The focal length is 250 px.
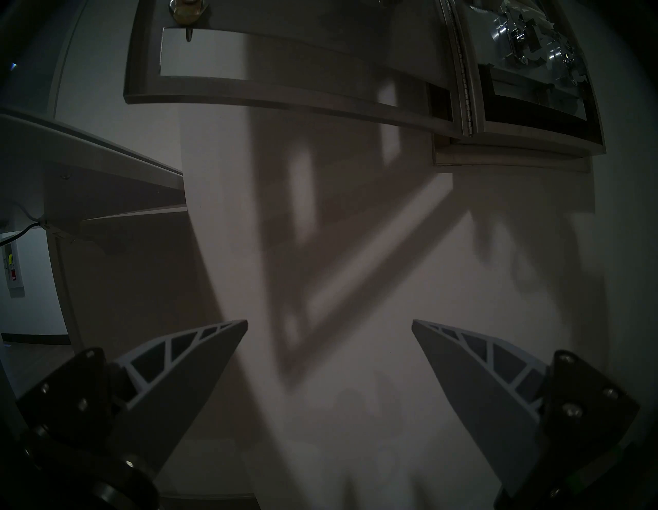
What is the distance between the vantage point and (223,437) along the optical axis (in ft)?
1.081

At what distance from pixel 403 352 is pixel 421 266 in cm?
11.5

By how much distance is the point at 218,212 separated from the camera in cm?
25.7

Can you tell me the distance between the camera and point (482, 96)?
0.234 metres

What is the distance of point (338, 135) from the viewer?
0.267 m

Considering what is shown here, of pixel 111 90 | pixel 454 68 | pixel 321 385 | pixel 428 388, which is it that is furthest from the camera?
pixel 111 90

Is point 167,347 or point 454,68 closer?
point 167,347

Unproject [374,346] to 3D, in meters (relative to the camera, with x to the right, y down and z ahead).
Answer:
(0.059, 0.115, 0.311)

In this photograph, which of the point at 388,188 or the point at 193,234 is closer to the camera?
the point at 193,234

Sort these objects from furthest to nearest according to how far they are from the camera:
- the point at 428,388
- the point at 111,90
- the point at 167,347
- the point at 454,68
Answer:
the point at 111,90 → the point at 428,388 → the point at 454,68 → the point at 167,347

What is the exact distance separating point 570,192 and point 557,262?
118mm

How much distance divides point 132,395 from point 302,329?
0.778 feet

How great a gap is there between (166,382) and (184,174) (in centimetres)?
24.3

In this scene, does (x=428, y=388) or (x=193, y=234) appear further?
(x=428, y=388)

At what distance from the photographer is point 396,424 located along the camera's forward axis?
336 millimetres

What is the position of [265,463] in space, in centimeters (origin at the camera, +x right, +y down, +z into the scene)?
(-8.8, 29.0, 30.9)

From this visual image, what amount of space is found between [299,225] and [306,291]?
7.7 centimetres

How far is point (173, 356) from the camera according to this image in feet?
0.239

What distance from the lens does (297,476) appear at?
0.321 metres

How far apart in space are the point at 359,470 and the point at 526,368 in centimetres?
40.6

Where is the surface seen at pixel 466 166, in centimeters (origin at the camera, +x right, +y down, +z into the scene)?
(17.5, -11.3, 29.9)

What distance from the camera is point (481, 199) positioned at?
1.015ft

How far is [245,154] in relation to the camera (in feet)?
0.831
